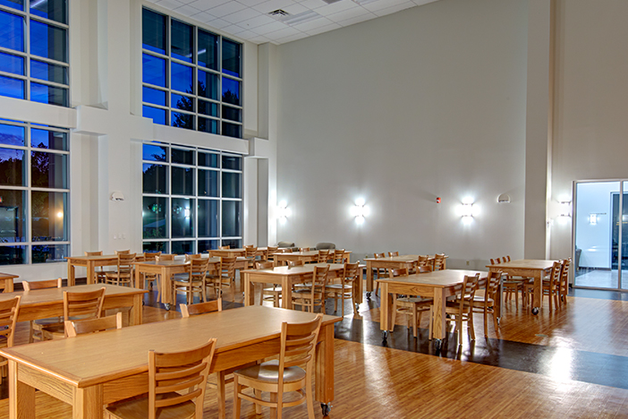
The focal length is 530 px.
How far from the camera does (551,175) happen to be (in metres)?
12.5

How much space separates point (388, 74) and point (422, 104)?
4.52 feet

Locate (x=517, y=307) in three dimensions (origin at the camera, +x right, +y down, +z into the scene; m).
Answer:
(3.53, 1.69, 9.61)

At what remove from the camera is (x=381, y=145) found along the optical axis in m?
15.0

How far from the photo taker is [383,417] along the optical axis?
4267 millimetres

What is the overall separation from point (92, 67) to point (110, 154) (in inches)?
86.1

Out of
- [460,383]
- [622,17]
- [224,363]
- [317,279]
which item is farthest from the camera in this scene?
[622,17]

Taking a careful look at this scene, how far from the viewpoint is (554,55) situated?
12372 millimetres

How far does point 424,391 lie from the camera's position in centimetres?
492

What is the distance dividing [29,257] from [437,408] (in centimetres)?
1011

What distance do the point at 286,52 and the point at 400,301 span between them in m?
12.2

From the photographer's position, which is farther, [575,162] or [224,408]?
[575,162]

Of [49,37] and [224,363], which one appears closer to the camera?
[224,363]

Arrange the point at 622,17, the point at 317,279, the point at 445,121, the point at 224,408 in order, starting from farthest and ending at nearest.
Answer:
the point at 445,121 → the point at 622,17 → the point at 317,279 → the point at 224,408

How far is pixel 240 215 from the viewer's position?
17025mm

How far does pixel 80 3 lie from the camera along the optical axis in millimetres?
12049

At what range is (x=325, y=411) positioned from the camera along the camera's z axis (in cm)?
426

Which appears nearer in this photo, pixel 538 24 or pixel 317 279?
pixel 317 279

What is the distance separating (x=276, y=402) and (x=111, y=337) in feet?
3.92

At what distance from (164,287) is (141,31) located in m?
7.83

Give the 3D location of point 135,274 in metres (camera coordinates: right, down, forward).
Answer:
(-3.16, 1.13, 9.27)

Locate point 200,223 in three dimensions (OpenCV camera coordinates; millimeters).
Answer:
(-3416, 392, 15767)

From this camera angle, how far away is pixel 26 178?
11.4 m
